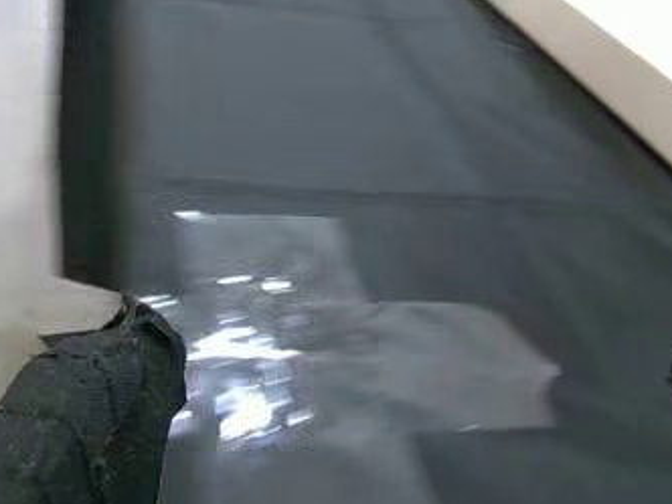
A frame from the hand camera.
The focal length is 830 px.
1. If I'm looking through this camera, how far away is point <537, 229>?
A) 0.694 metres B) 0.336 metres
B
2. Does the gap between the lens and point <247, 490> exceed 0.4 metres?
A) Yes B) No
B
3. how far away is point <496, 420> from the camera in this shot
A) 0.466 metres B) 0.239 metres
B
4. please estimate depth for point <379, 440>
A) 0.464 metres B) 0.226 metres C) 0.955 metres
B
